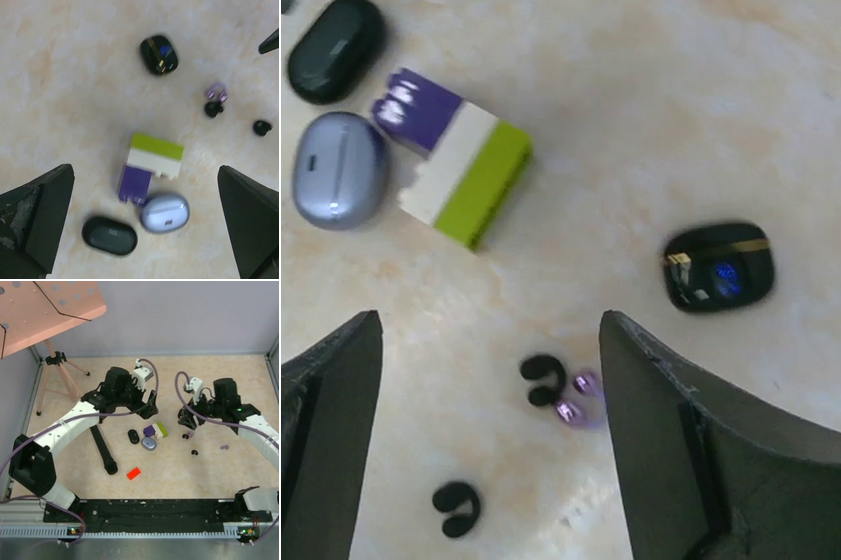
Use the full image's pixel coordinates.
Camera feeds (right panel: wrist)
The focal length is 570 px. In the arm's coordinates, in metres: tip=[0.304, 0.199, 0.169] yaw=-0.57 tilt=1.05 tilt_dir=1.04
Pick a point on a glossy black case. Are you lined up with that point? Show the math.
Glossy black case: at (718, 266)
Where the gripper would land if lowered vertically: (516, 339)
Gap right in the picture ≈ 0.099 m
Gap up in the picture ≈ 0.033 m
Picture right, in the arm's axes = (cos(yaw), sin(yaw)) = (cos(-0.57), sin(-0.57)) = (0.842, -0.540)
Picture up, in the arm's axes = (-sin(yaw), cos(yaw)) = (0.540, 0.842)
Move = gap right × picture right + gap up × picture up = 0.099 × (0.842, -0.540) + 0.033 × (0.540, 0.842) = (0.101, -0.026) m
Goal = tip + move = (0.304, 0.199) + (0.101, -0.026) = (0.405, 0.173) m
Distance to move = √(0.101² + (-0.026)²) = 0.104 m
Lined up (within 0.02 m)? 0.104 ≥ 0.02, so no
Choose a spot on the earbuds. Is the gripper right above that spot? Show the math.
Earbuds: at (544, 378)
Where the gripper would land if lowered vertically: (516, 339)
Gap right in the picture ≈ 0.014 m
Gap up in the picture ≈ -0.021 m
Picture right, in the arm's axes = (cos(yaw), sin(yaw)) = (cos(-0.57), sin(-0.57)) = (0.842, -0.540)
Picture up, in the arm's axes = (-sin(yaw), cos(yaw)) = (0.540, 0.842)
Move = gap right × picture right + gap up × picture up = 0.014 × (0.842, -0.540) + (-0.021) × (0.540, 0.842) = (0.000, -0.025) m
Goal = tip + move = (0.304, 0.199) + (0.000, -0.025) = (0.304, 0.174) m
Distance to move = √(0.000² + (-0.025)²) = 0.025 m
Lined up (within 0.02 m)? 0.025 ≥ 0.02, so no
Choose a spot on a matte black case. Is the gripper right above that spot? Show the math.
Matte black case: at (336, 48)
Where the gripper would land if lowered vertically: (516, 339)
Gap right in the picture ≈ -0.096 m
Gap up in the picture ≈ 0.155 m
Picture right, in the arm's axes = (cos(yaw), sin(yaw)) = (cos(-0.57), sin(-0.57)) = (0.842, -0.540)
Picture up, in the arm's axes = (-sin(yaw), cos(yaw)) = (0.540, 0.842)
Move = gap right × picture right + gap up × picture up = -0.096 × (0.842, -0.540) + 0.155 × (0.540, 0.842) = (0.003, 0.182) m
Goal = tip + move = (0.304, 0.199) + (0.003, 0.182) = (0.307, 0.381) m
Distance to move = √(0.003² + 0.182²) = 0.182 m
Lined up (within 0.02 m)? 0.182 ≥ 0.02, so no
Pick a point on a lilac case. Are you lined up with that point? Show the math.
Lilac case: at (339, 168)
Where the gripper would land if lowered vertically: (516, 339)
Gap right in the picture ≈ -0.090 m
Gap up in the picture ≈ 0.086 m
Picture right, in the arm's axes = (cos(yaw), sin(yaw)) = (cos(-0.57), sin(-0.57)) = (0.842, -0.540)
Picture up, in the arm's axes = (-sin(yaw), cos(yaw)) = (0.540, 0.842)
Move = gap right × picture right + gap up × picture up = -0.090 × (0.842, -0.540) + 0.086 × (0.540, 0.842) = (-0.029, 0.121) m
Goal = tip + move = (0.304, 0.199) + (-0.029, 0.121) = (0.275, 0.320) m
Distance to move = √((-0.029)² + 0.121²) = 0.124 m
Lined up (within 0.02 m)? 0.124 ≥ 0.02, so no
